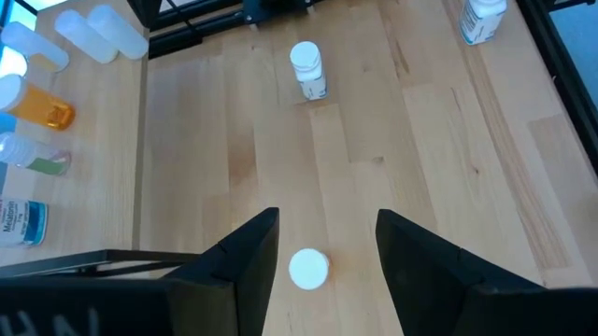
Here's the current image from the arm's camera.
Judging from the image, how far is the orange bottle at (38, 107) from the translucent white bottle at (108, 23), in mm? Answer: They're about 131 millimeters apart.
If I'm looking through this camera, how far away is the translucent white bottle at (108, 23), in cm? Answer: 33.9 centimeters.
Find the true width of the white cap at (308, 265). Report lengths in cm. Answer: Around 4.5 centimeters, I'd say.
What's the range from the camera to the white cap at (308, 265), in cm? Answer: Roughly 34.4 centimeters from the viewpoint.
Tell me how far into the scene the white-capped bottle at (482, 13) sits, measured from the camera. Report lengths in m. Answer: It's about 0.389 meters away.
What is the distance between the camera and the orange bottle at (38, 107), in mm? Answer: Depth: 353 millimeters.
